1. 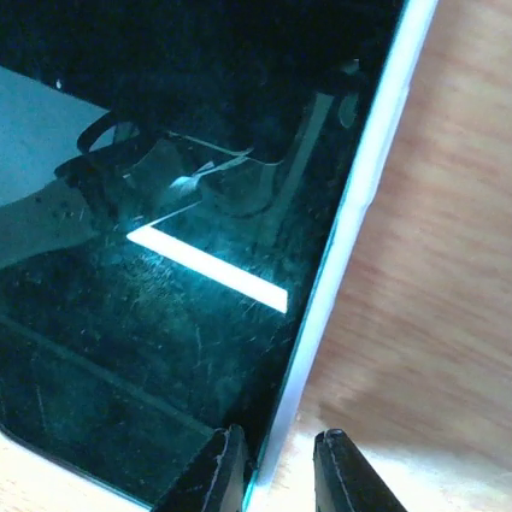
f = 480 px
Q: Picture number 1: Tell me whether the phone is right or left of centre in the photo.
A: left
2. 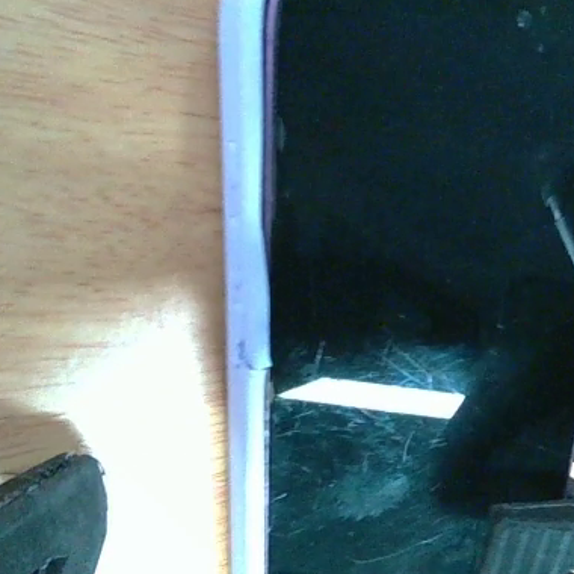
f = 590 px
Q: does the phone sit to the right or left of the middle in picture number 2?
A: right
